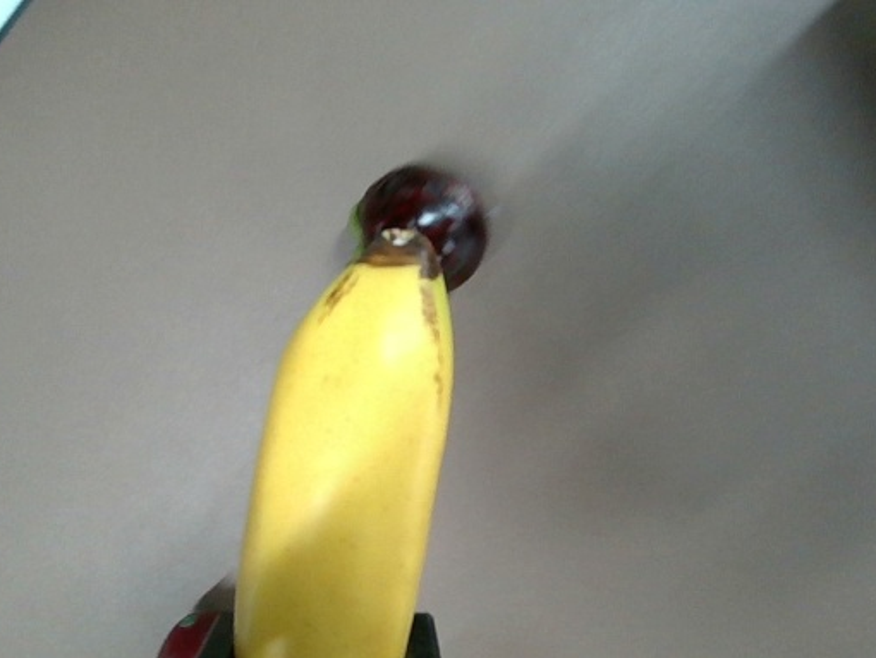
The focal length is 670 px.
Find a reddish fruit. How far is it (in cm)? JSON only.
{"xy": [425, 198], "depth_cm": 29.0}
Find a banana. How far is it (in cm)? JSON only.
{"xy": [346, 481], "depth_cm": 12.1}
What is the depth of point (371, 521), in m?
0.123
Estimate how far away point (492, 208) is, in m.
0.334
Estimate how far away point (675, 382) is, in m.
0.341
